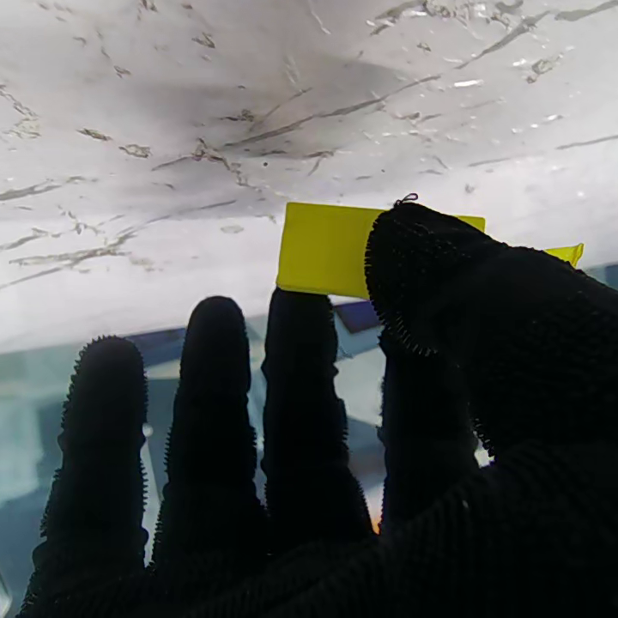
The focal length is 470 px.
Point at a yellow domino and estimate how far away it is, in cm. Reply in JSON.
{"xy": [324, 239], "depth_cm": 11.9}
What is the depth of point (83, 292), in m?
0.198
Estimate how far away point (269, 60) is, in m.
0.076
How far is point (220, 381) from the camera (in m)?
0.130
